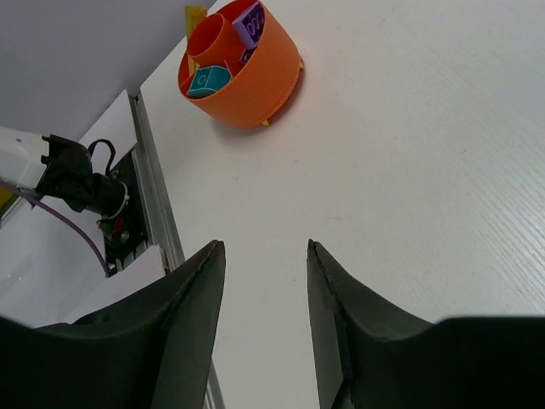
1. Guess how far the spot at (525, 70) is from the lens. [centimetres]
33.3 cm.
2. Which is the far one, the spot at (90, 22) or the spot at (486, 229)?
The spot at (90, 22).
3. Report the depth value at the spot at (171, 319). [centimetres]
8.0 cm.
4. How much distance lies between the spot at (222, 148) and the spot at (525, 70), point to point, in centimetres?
37.7 cm.
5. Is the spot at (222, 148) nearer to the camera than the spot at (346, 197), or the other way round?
The spot at (346, 197).
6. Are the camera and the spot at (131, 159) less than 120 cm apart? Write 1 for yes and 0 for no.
1
